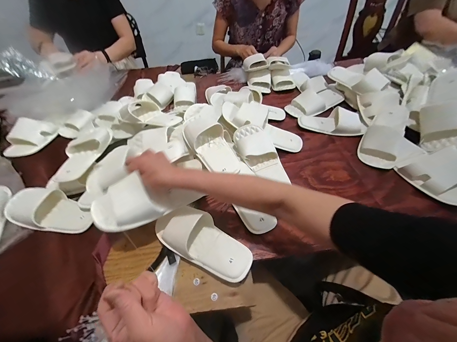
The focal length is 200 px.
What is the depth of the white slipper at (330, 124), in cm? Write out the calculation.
Opposite edges: (297, 121), (366, 126)
Physical size across the line of sight ~ 23.4 cm
Size in pixels = sqrt((366 - 297)**2 + (126 - 121)**2) = 69 px
Depth = focal length * physical size / size in pixels = 200 * 23.4 / 69 = 67.8 cm
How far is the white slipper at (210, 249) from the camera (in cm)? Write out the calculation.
Opposite edges: (158, 219), (248, 272)
Physical size across the line of sight ~ 22.8 cm
Size in pixels = sqrt((248 - 158)**2 + (272 - 219)**2) = 104 px
Depth = focal length * physical size / size in pixels = 200 * 22.8 / 104 = 43.8 cm
